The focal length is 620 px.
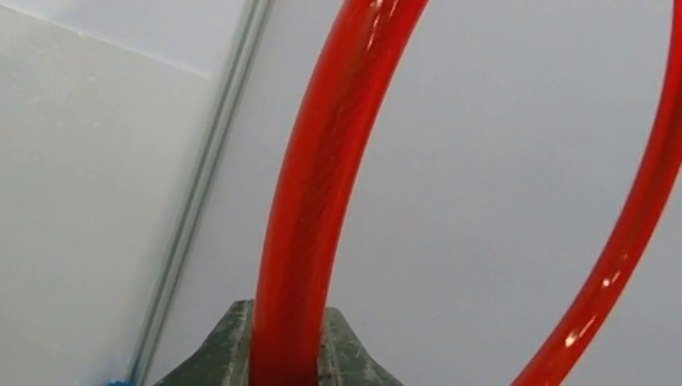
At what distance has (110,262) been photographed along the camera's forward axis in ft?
3.066

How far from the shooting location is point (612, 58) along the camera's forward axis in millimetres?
789

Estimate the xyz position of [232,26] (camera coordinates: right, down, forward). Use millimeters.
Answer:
(-171, -259, 984)

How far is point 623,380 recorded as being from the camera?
76.0 cm

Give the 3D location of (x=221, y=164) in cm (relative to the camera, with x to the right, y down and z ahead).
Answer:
(-20.0, -4.6, 102.9)

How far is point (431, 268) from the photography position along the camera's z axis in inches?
34.13

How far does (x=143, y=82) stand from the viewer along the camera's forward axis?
87.0cm

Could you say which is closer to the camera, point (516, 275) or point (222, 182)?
point (516, 275)

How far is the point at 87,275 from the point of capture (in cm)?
90.0

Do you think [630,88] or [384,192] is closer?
[630,88]

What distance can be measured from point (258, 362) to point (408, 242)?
2.579 feet

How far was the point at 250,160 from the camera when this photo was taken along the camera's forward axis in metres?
1.004

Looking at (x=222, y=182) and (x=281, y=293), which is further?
(x=222, y=182)

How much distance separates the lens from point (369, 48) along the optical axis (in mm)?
102

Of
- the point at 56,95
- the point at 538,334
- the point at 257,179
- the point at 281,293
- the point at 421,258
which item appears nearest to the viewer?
the point at 281,293

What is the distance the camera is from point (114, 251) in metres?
0.935

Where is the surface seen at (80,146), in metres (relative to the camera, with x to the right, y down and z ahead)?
(-0.348, -0.062, 0.810)

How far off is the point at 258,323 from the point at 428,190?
0.782 meters

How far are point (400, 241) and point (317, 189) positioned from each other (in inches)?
31.34

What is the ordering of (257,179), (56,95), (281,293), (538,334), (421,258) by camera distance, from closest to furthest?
(281,293) → (56,95) → (538,334) → (421,258) → (257,179)

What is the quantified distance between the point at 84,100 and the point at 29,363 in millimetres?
394

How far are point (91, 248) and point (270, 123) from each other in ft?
1.095

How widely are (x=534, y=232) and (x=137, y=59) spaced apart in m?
0.574
